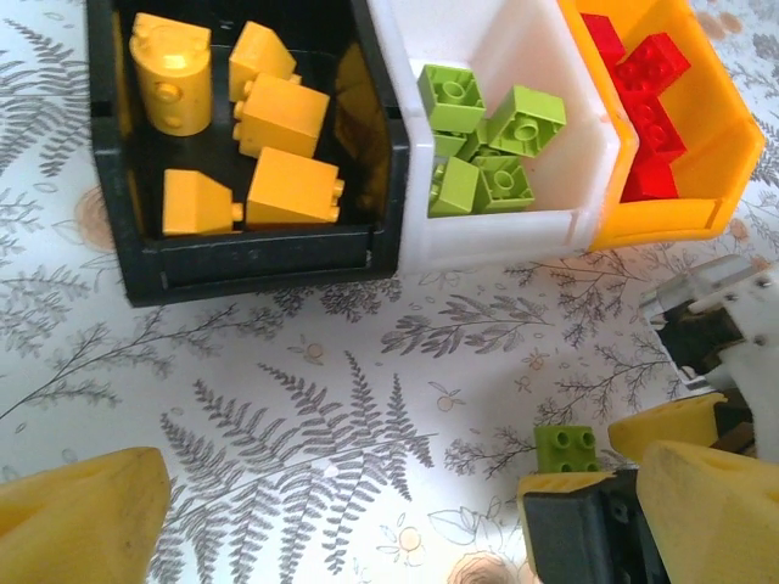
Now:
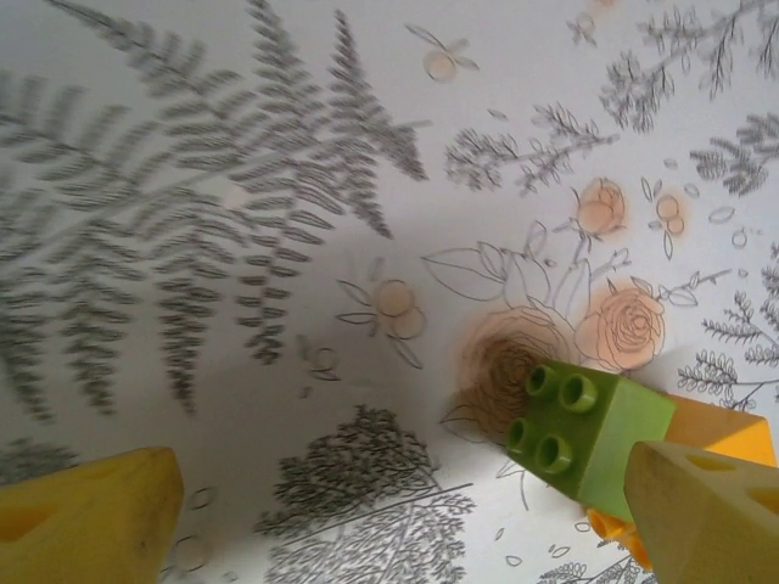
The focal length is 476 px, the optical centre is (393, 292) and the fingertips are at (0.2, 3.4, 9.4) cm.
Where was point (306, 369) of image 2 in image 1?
[356, 580]
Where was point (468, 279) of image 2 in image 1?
[453, 530]
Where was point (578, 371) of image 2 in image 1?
out of view
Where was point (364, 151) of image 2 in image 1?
[401, 449]
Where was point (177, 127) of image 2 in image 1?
[307, 431]
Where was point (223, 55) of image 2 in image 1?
[335, 394]
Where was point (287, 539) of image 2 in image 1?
out of view
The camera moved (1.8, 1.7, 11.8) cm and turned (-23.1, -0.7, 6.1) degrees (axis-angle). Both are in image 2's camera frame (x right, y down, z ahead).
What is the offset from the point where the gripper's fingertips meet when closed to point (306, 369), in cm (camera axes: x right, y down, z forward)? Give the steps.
Same point in image 1: (356, 580)
Lens distortion: small
Corrected for the turn = (356, 580) rotated by (23.1, 0.7, -6.1) degrees = (384, 361)
Shift in x = 384 - 306 = 78 px
Pixels from centre = 384 - 393 = -9 px
Depth = (focal length × move right - pixels from centre × move ahead) / shift = (476 × 1.8 - (-9) × 11.8) / 78 = (856.8 - (-106.2)) / 78 = 963 / 78 = 12.3 cm
Right of the camera = (x - centre x) × depth / focal length = (306 - 393) × 12.3 / 476 = -2.2 cm
Down from the camera = (y - centre y) × depth / focal length = (369 - 292) × 12.3 / 476 = 2.0 cm
Offset = (right, down, depth) - fingertips = (-2.2, 2.0, 12.3) - (0.2, 3.4, 9.4) = (-2.4, -1.4, 2.9) cm
Is that point where the fingertips would close? no
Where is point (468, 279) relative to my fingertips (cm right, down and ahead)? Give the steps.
Same point in image 1: (453, 530)
Lens distortion: small, but there's too little parallax to triangulate reliably
Estimated depth ≈ 13.6 cm
Right of the camera = (x - centre x) × depth / focal length = (468 - 393) × 13.6 / 476 = 2.1 cm
Down from the camera = (y - centre y) × depth / focal length = (279 - 292) × 13.6 / 476 = -0.4 cm
Offset = (right, down, depth) - fingertips = (2.1, -0.4, 13.6) - (0.2, 3.4, 9.4) = (1.9, -3.8, 4.2) cm
Is that point where the fingertips would close? no
